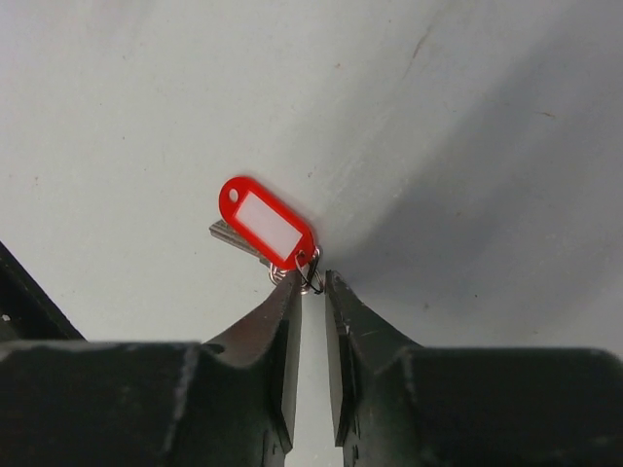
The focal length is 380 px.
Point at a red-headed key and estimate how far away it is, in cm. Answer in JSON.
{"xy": [274, 229], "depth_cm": 15.6}
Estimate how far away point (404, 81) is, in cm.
13.1
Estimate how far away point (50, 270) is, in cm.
22.0
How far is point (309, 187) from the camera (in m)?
0.15
